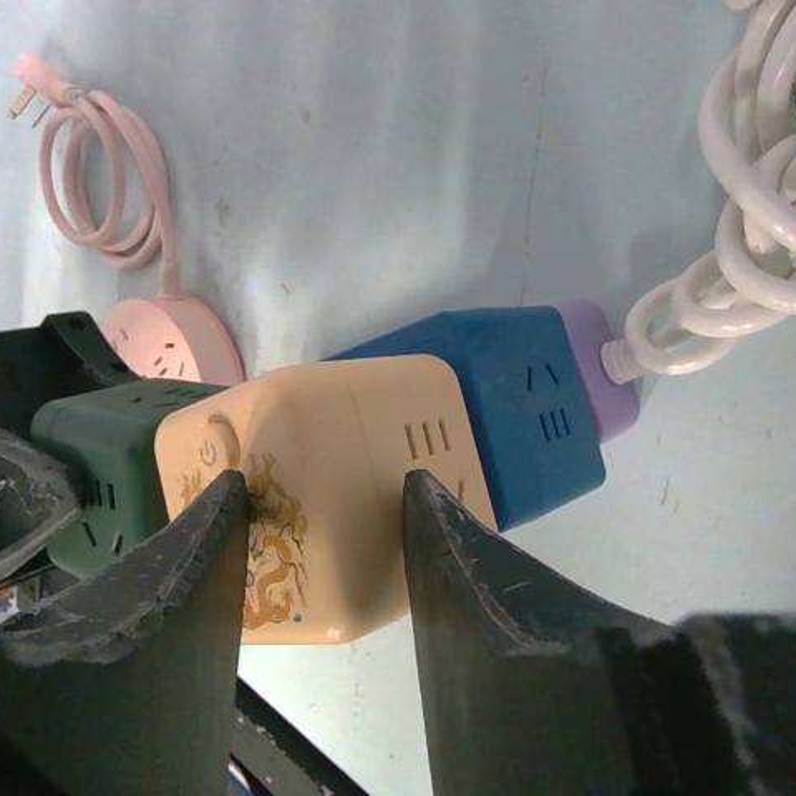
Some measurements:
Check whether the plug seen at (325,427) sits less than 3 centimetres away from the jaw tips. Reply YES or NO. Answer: YES.
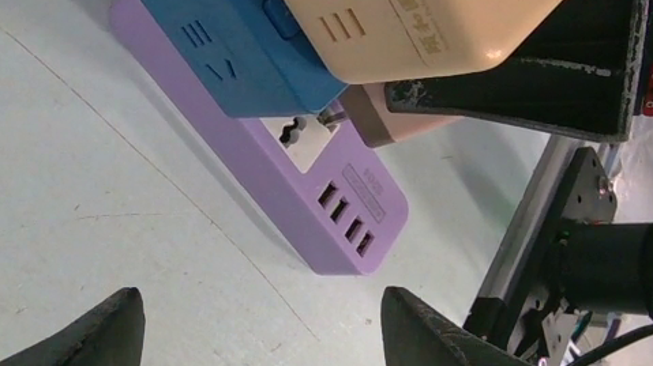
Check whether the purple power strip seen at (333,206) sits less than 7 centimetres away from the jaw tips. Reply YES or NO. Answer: NO.
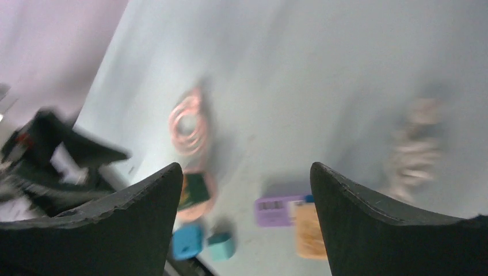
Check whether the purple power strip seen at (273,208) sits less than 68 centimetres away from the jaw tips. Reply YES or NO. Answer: YES.
